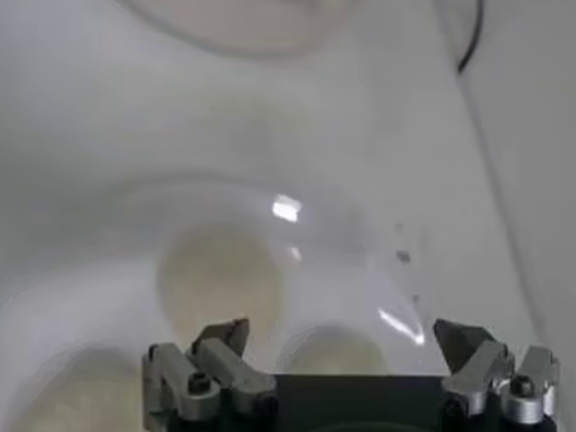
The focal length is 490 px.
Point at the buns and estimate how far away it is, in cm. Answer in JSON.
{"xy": [222, 279], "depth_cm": 33.3}
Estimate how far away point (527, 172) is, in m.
0.51
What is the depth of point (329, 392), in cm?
15.4
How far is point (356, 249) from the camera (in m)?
0.38
